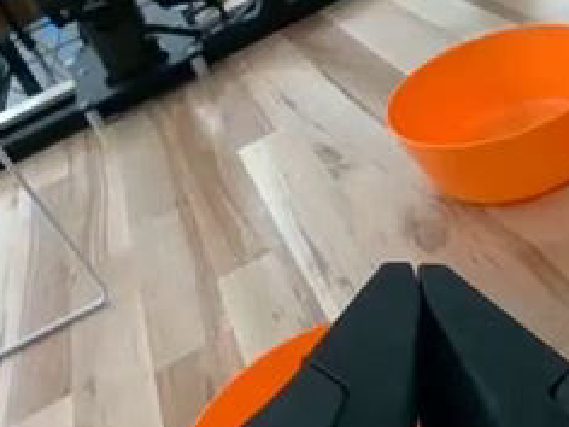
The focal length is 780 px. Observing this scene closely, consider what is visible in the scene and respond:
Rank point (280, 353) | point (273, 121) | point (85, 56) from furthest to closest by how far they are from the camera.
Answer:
point (85, 56), point (273, 121), point (280, 353)

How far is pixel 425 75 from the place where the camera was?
444 millimetres

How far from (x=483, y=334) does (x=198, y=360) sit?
327 millimetres

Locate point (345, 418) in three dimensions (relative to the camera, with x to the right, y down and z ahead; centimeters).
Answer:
(0.5, 1.7, 6.4)

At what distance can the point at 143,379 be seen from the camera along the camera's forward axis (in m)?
0.403

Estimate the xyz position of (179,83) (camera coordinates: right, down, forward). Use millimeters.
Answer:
(-98, -124, 748)

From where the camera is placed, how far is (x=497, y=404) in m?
0.068

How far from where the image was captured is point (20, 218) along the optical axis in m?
0.640

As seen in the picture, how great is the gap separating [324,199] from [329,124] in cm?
9.4

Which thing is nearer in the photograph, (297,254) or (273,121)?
(297,254)

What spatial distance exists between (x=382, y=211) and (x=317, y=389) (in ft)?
1.203

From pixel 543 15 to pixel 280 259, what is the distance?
0.912ft

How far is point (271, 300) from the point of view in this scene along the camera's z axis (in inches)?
16.14

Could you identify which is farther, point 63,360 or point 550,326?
point 63,360

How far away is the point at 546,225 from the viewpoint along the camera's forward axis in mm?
364

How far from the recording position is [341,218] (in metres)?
0.446

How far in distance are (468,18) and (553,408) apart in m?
0.572

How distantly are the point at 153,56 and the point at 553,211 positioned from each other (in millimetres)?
476

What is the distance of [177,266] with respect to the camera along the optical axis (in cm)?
47.7

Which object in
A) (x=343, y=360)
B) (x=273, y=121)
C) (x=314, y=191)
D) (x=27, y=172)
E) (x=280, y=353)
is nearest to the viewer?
(x=343, y=360)

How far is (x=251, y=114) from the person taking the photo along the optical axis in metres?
0.621

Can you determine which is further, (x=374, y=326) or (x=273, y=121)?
(x=273, y=121)

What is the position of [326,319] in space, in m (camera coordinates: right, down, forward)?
(0.021, 0.051, 0.380)
